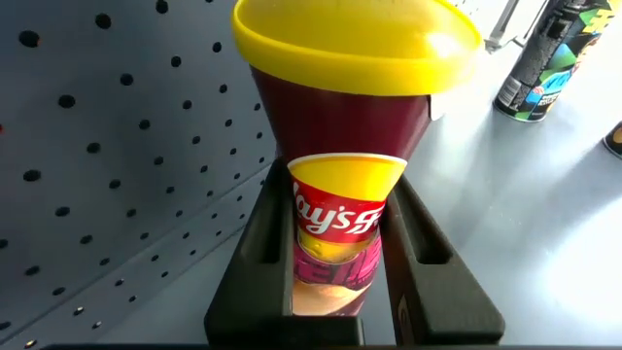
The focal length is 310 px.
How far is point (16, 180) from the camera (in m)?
0.14
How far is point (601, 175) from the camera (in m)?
0.35
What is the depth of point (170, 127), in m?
0.18
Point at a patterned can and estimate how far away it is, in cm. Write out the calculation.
Location: (575, 19)
Endpoints: (532, 36), (578, 67)
Apparent span = sqrt((578 - 532)^2 + (67 - 36)^2) = 55 px
Real span: about 6.2 cm
Depth = focal length * real span / apparent span = 310 * 6.2 / 55 = 34.9 cm
